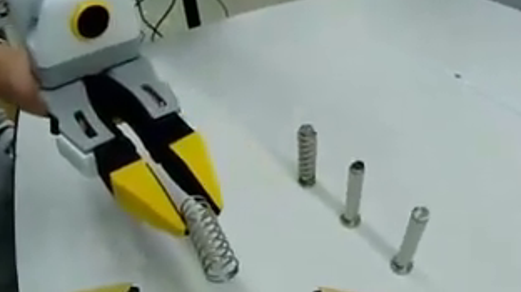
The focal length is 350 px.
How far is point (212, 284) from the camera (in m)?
0.236
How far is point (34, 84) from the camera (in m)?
0.234
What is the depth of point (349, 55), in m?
0.512
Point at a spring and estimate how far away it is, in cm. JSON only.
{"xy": [212, 247], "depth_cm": 16.4}
